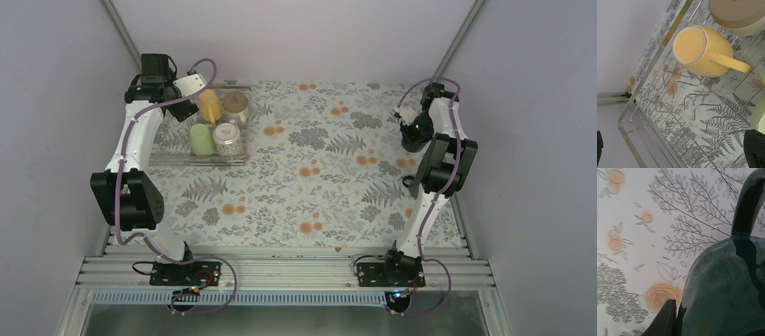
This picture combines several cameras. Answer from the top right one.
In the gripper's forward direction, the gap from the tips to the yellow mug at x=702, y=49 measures thirteen centimetres.
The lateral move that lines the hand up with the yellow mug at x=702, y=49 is four centimetres to the right.
